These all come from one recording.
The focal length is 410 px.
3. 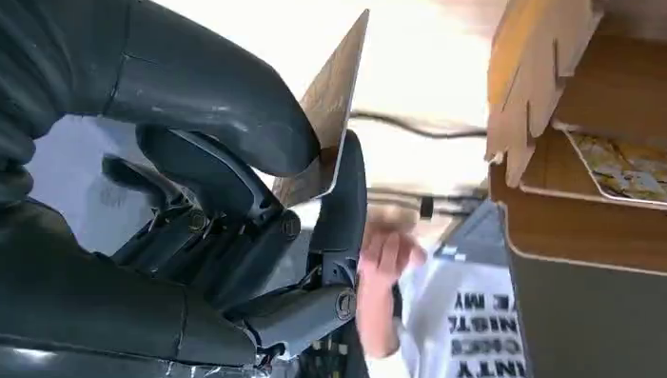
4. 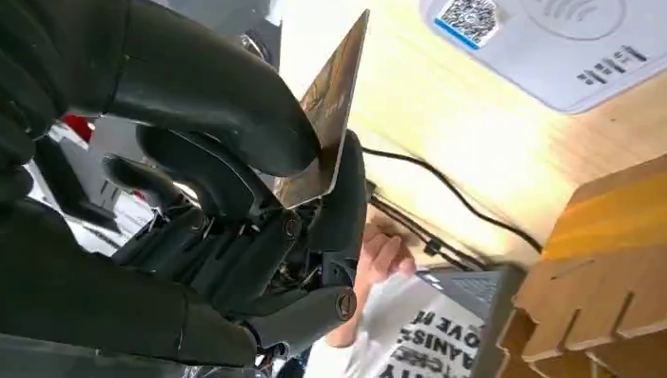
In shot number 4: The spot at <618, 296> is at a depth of seventeen centimetres.
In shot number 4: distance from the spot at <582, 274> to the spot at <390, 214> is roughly thirty-two centimetres
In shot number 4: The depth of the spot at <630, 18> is thirteen centimetres.
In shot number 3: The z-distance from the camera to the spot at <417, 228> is fifty-six centimetres.
